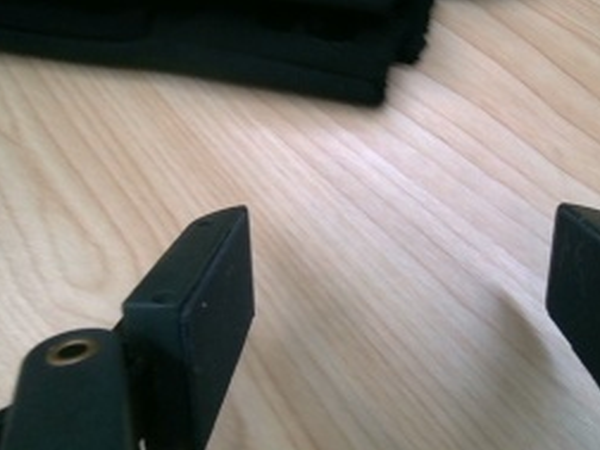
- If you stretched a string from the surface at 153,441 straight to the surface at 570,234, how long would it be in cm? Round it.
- I'd say 7 centimetres.
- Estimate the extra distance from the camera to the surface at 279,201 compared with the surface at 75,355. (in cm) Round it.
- It's 6 centimetres deeper.
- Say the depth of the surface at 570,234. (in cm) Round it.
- Roughly 8 centimetres.
